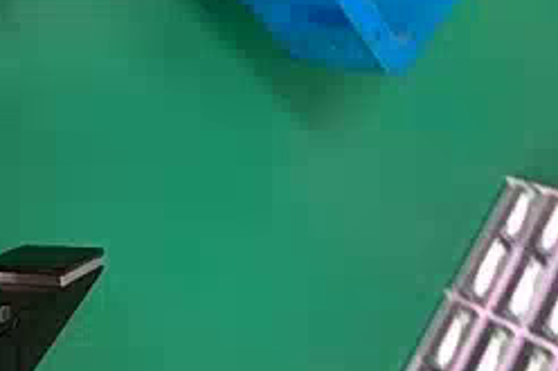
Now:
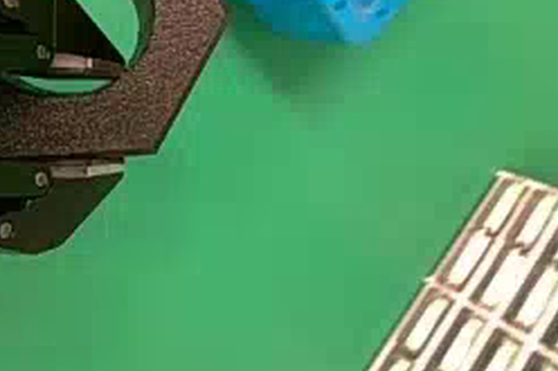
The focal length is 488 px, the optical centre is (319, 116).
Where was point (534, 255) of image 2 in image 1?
[555, 261]
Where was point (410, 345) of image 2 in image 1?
[437, 363]
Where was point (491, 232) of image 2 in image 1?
[509, 241]
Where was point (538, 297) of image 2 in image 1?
out of view
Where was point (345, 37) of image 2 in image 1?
[383, 64]
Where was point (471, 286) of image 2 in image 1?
[494, 298]
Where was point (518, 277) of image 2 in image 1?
[541, 285]
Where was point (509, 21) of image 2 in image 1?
[513, 29]
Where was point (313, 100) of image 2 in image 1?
[334, 124]
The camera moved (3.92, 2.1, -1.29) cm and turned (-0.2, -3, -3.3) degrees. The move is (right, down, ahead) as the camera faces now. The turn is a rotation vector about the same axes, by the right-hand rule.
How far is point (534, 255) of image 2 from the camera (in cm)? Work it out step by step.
Match in image 1: (555, 261)
Lens distortion: small
Without the rotation = (555, 261) rotated by (0.2, 3, 3.3) degrees = (578, 277)
Shift in x = 578 - 534 = 44 px
Pixels from centre = 578 - 319 = 259 px
Depth = (focal length × move right - pixels from centre × move ahead) / shift = (488 × 3.92 - 259 × (-1.29)) / 44 = (1912.96 - (-334.11)) / 44 = 2247.07 / 44 = 51.1 cm
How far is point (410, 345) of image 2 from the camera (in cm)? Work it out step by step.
Match in image 1: (437, 363)
Lens distortion: small
Without the rotation = (437, 363) rotated by (0.2, 3, 3.3) degrees = (450, 371)
Shift in x = 450 - 410 = 40 px
Pixels from centre = 450 - 319 = 131 px
Depth = (focal length × move right - pixels from centre × move ahead) / shift = (488 × 3.92 - 131 × (-1.29)) / 40 = (1912.96 - (-168.99)) / 40 = 2081.95 / 40 = 52.0 cm
